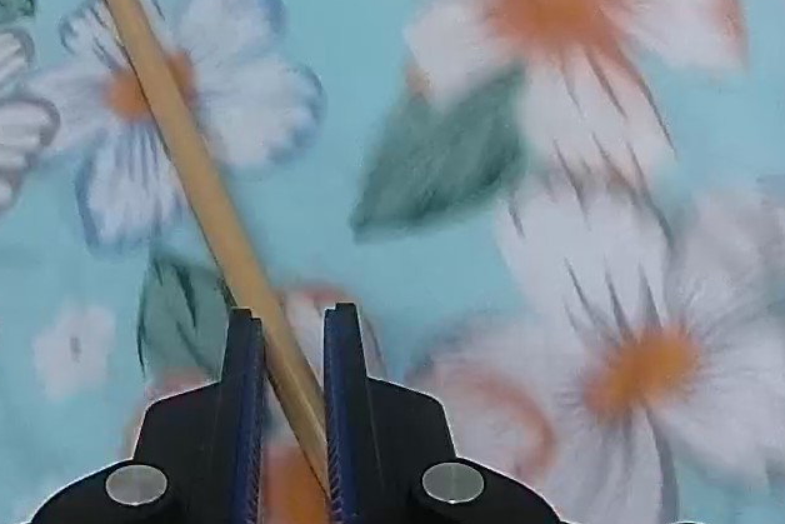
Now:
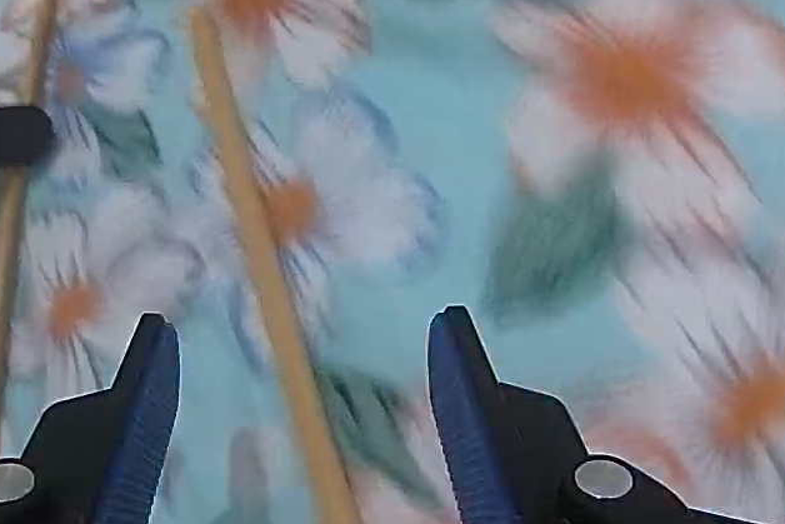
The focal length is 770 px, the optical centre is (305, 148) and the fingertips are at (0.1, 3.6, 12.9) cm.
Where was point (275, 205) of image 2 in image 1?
[145, 73]
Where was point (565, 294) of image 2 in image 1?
[445, 218]
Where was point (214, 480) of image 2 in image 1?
[29, 360]
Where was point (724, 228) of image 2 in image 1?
[634, 177]
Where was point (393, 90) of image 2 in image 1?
out of view
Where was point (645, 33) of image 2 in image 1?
out of view
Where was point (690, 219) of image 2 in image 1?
[598, 161]
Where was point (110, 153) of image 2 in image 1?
out of view
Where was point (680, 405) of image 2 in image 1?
[557, 358]
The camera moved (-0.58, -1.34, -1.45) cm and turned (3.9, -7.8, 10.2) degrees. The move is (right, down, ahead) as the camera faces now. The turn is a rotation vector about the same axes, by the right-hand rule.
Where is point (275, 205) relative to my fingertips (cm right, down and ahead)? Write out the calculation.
In image 1: (145, 73)
Lens distortion: small
Without the rotation = (145, 73) rotated by (-3.9, 7.8, -10.2) degrees = (246, 146)
Parallax in y = 146 - 205 = -59 px
Pixels from centre = 146 - 148 = -2 px
Depth = (focal length * move down - pixels from centre * move ahead) / parallax = (770 * (-1.34) - (-2) * (-1.45)) / (-59) = (-1031.8 - 2.9) / (-59) = -1034.7 / (-59) = 17.5 cm
Right of the camera = (x - centre x) * depth / focal length = (275 - 305) * 17.5 / 770 = -0.7 cm
Down from the camera = (y - centre y) * depth / focal length = (205 - 148) * 17.5 / 770 = 1.3 cm
Offset = (right, down, depth) - fingertips = (-0.7, 1.3, 17.5) - (0.1, 3.6, 12.9) = (-0.8, -2.3, 4.6) cm
Between the fingers? no
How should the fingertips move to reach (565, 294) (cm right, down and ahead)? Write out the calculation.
In image 1: (445, 218)
Lens distortion: too large to triangulate
Depth by eye ~ 13.5 cm
Right of the camera ~ 4.8 cm
Down from the camera ~ 2.7 cm
Offset = (right, down, depth) - fingertips = (4.8, 2.7, 13.5) - (0.1, 3.6, 12.9) = (4.7, -0.9, 0.6) cm
Between the fingers? maybe
